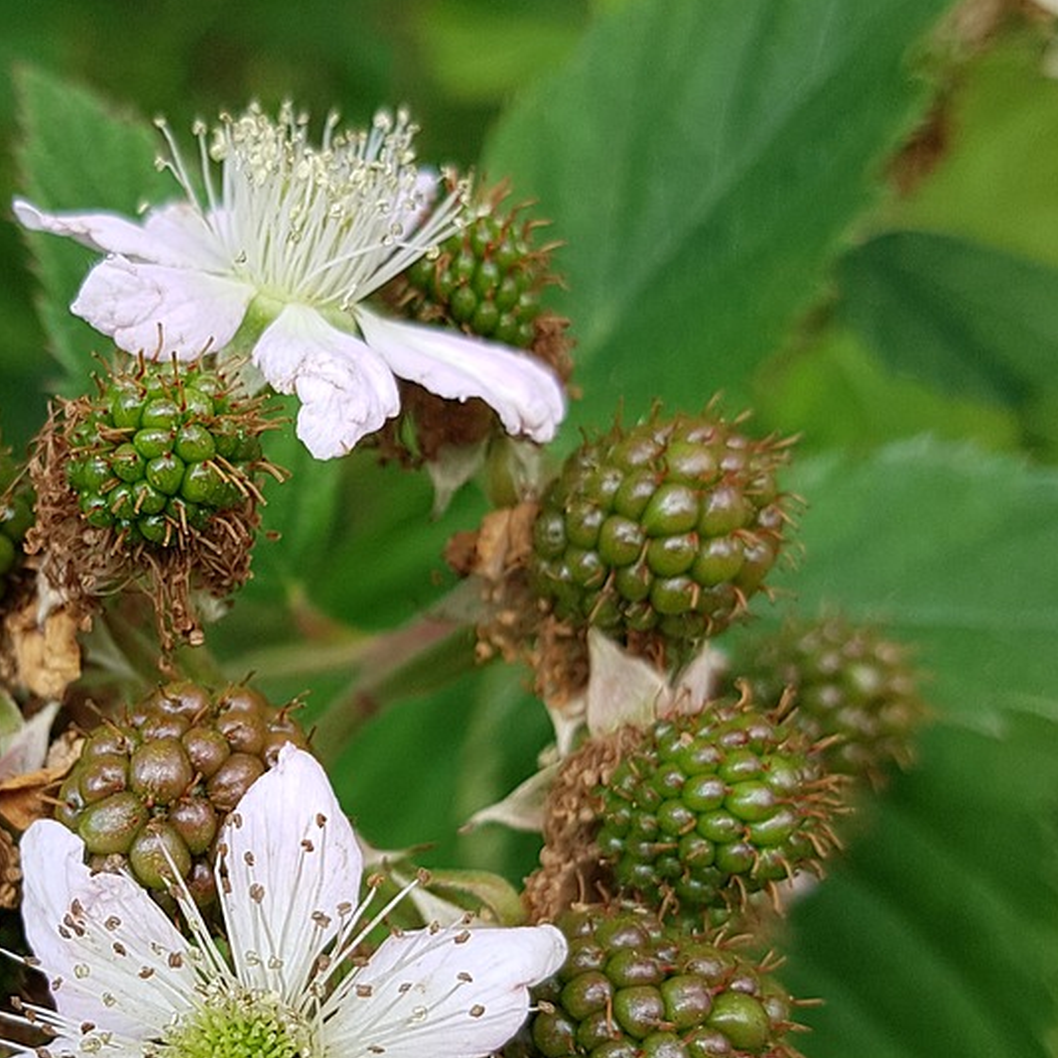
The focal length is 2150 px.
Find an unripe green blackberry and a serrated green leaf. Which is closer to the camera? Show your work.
Unripe green blackberry: pixel (654, 1041), depth ≈ 9.6 cm
Serrated green leaf: pixel (745, 126), depth ≈ 13.0 cm
Depths: 9.6 < 13.0
Closer to the camera: unripe green blackberry
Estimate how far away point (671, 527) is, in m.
0.105
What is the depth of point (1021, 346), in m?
0.136
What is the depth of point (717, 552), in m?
0.105
